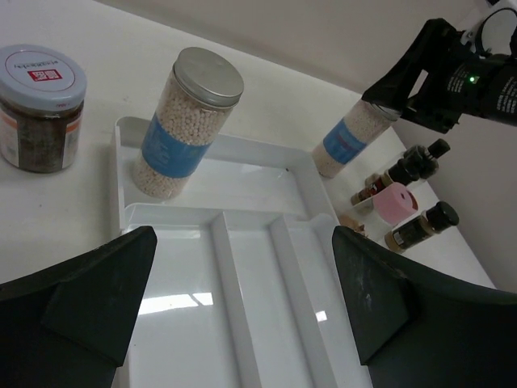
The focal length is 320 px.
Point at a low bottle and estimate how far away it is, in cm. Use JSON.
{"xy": [440, 217], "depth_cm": 44.7}
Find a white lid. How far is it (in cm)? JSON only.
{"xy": [40, 78], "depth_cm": 23.4}
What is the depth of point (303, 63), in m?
0.740
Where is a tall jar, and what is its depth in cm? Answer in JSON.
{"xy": [203, 89], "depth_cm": 23.5}
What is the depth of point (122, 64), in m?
0.430
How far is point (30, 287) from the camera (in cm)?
7.8
